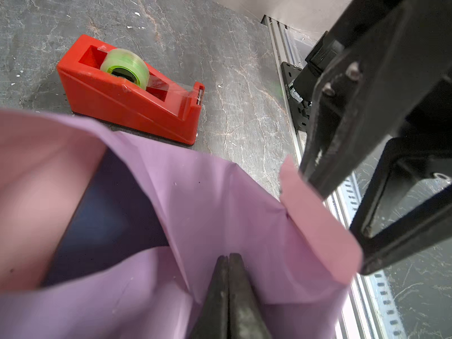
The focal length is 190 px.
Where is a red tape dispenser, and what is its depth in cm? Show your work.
Location: (129, 102)
Edges: (119, 125), (139, 57)
Apparent size = sqrt((139 - 119)^2 + (125 - 57)^2) = 71 px
Physical size ≈ 8.3 cm
Depth = focal length * physical size / apparent size = 190 * 8.3 / 71 = 22.2 cm
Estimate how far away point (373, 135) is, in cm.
6.3
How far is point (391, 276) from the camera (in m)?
0.308
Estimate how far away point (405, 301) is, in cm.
29.7
